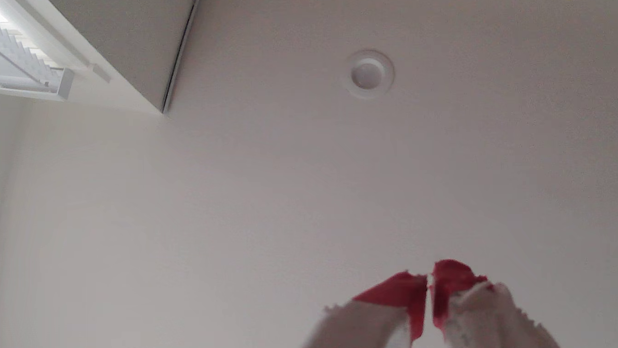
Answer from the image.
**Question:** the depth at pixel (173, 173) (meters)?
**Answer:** ~1.028 meters.

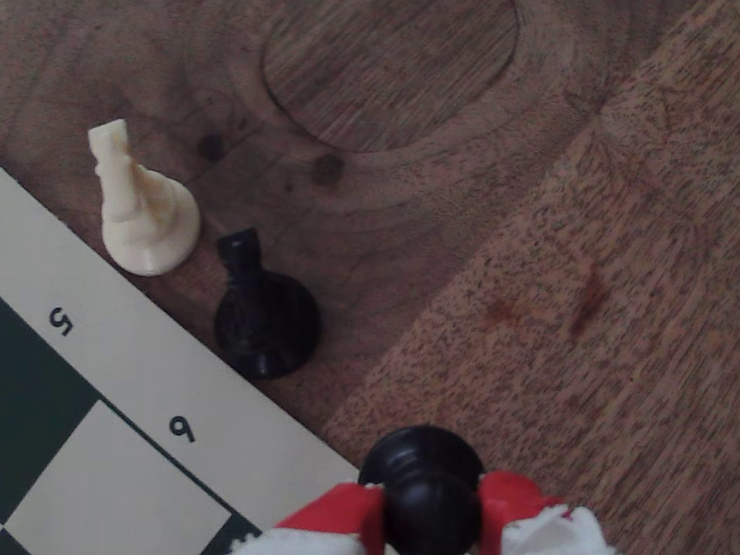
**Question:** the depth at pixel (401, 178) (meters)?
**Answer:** ~0.190 meters.

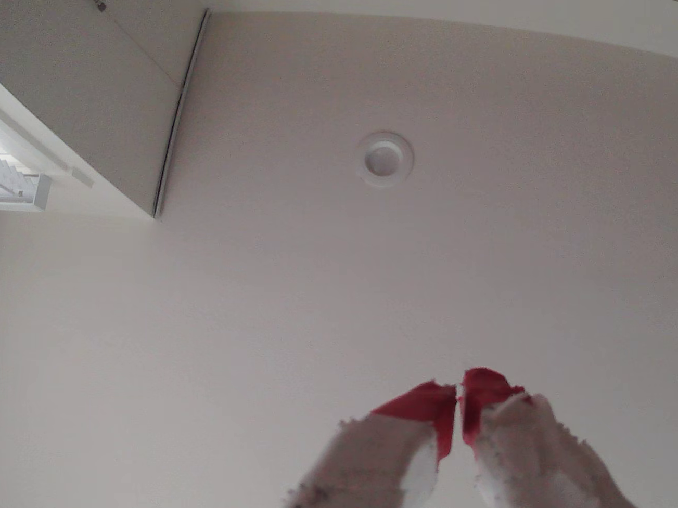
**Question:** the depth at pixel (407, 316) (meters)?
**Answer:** ~0.983 meters.

